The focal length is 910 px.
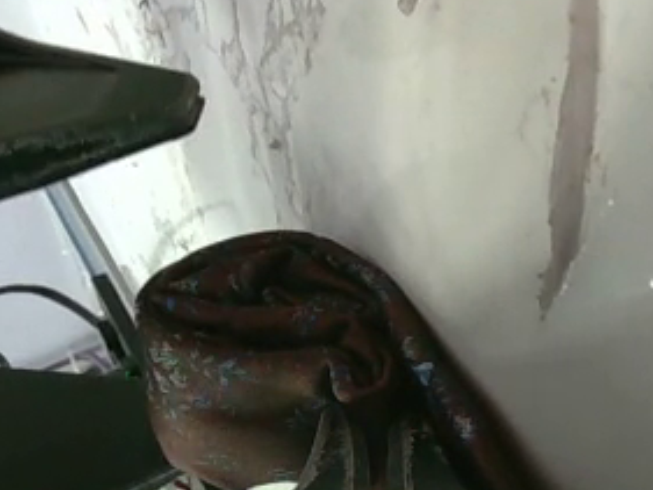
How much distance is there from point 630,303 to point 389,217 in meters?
0.05

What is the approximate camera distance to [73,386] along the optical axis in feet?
0.68

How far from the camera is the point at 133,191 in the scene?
357 mm

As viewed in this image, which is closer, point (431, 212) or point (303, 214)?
point (431, 212)

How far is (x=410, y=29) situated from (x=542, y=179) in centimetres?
2.7

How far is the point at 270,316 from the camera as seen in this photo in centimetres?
14.3

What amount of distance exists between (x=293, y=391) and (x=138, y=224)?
0.863 feet

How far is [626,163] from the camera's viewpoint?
81 mm

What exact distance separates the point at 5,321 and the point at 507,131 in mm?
846

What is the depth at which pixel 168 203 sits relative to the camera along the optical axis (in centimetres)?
30.1

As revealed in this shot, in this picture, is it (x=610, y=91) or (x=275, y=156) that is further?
(x=275, y=156)

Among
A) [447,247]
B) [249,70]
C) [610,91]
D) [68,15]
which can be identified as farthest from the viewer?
[68,15]

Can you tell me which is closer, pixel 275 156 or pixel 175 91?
pixel 175 91

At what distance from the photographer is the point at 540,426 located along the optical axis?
117 millimetres

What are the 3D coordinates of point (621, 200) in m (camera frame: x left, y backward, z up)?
(-0.028, -0.083, 0.004)

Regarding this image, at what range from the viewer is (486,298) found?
11.7 cm

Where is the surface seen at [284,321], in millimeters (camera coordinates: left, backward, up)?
(6, -143, -12)

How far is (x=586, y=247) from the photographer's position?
3.60 inches

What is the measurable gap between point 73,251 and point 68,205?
0.11 meters

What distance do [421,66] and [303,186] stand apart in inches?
2.44

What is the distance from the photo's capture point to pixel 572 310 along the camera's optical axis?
9.9 centimetres

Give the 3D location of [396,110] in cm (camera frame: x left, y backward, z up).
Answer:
(-0.9, -12.0, 1.8)

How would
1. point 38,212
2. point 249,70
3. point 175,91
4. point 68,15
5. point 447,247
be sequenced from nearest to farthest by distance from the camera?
point 447,247 < point 175,91 < point 249,70 < point 68,15 < point 38,212
